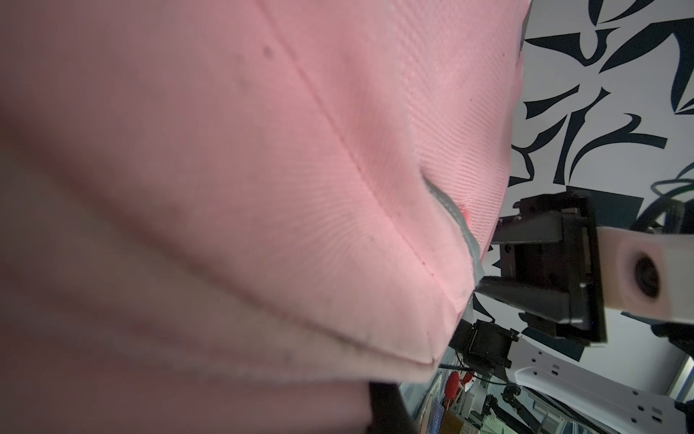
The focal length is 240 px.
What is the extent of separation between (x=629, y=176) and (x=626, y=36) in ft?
0.93

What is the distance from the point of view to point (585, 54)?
564 millimetres

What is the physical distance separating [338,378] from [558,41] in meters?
0.84

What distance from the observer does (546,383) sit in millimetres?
395

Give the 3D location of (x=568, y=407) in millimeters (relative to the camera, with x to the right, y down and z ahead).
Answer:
(390, 342, 445)

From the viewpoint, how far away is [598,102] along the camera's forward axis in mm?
560

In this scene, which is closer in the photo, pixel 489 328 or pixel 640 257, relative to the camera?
pixel 640 257

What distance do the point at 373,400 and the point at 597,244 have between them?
0.18 m

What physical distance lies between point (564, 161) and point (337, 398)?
0.78 m

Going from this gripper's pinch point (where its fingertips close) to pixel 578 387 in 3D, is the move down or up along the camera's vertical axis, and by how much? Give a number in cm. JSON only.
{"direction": "down", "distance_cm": 20.5}

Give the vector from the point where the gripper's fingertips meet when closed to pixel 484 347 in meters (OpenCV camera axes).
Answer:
(0.249, 0.199, 0.371)

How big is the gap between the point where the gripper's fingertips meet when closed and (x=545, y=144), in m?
0.76

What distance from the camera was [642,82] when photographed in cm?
51.5

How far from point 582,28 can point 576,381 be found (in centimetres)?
69.2

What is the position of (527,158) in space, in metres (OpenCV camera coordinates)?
(0.468, -0.125, 0.662)

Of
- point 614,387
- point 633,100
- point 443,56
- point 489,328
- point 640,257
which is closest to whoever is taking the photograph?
point 443,56

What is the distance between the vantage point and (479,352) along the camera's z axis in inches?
18.36

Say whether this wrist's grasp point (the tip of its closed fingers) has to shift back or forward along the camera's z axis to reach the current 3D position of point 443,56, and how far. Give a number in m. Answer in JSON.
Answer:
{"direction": "back", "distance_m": 0.034}

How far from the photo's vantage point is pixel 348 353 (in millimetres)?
76

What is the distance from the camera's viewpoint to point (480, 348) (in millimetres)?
470

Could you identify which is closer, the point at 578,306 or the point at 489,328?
the point at 578,306

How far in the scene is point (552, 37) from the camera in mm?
597

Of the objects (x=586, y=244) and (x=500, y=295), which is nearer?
(x=586, y=244)

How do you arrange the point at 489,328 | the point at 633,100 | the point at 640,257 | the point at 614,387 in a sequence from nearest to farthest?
the point at 640,257 < the point at 614,387 < the point at 489,328 < the point at 633,100

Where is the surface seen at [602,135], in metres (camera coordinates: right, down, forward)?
(0.575, -0.157, 0.564)

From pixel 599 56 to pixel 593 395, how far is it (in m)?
0.65

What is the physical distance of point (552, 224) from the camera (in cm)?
16.5
